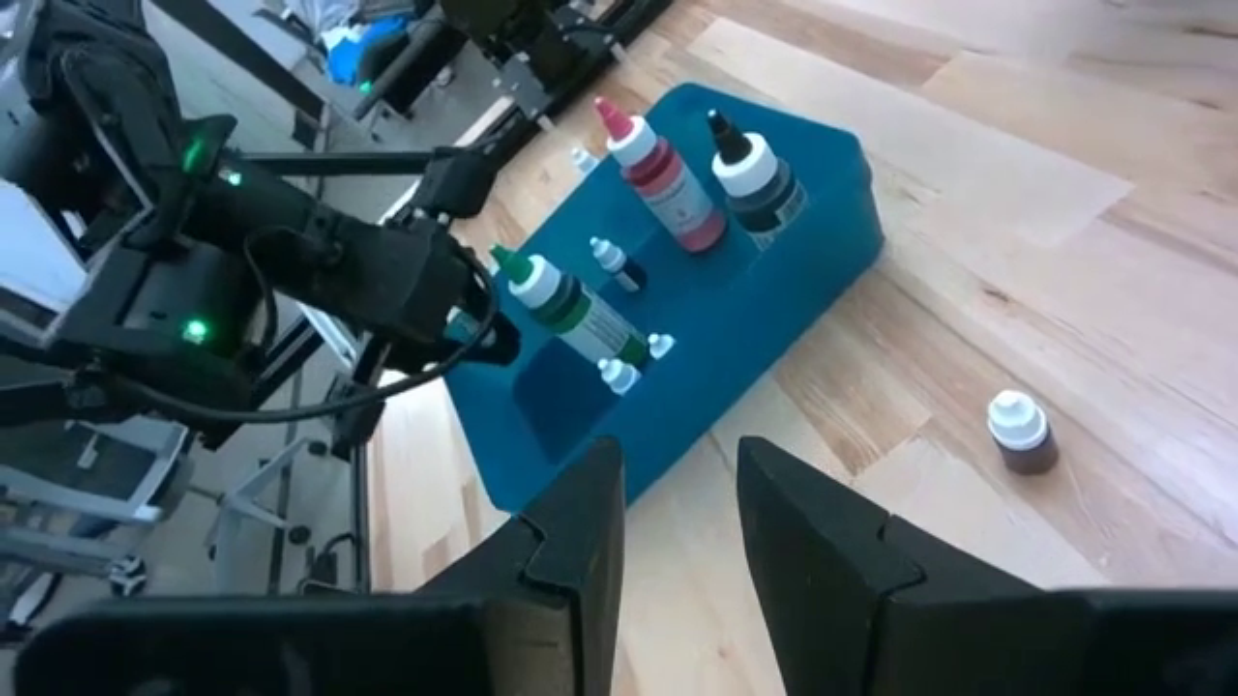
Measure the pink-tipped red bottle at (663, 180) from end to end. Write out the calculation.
True size ≈ 11.8 cm
Opposite edges: (597, 98), (715, 244)
Apparent size = sqrt((715 - 597)^2 + (244 - 98)^2) = 188 px
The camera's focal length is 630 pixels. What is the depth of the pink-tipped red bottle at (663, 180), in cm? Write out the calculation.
Depth = focal length * true size / apparent size = 630 * 11.8 / 188 = 39.5 cm
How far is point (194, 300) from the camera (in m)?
0.276
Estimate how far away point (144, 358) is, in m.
0.265
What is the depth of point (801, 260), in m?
0.307
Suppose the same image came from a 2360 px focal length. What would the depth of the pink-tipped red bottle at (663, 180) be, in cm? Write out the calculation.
Depth = focal length * true size / apparent size = 2360 * 11.8 / 188 = 148.1 cm
